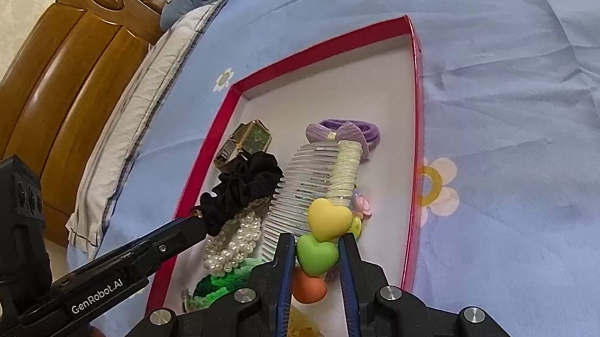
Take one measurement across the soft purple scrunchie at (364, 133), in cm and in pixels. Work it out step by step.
Actual size ≈ 4.4 cm
Edges: (313, 123), (375, 145)
Size in the image = √((375 - 313)² + (145 - 123)²) = 66 px
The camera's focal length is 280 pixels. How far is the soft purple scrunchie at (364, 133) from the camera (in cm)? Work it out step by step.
Distance from the camera = focal length × actual size / size in the image = 280 × 4.4 / 66 = 18.7 cm
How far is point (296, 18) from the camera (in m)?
0.343
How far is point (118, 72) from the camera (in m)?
0.803
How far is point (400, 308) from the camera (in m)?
0.071
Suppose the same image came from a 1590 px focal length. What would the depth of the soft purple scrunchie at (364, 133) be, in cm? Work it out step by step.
Distance from the camera = focal length × actual size / size in the image = 1590 × 4.4 / 66 = 106.0 cm
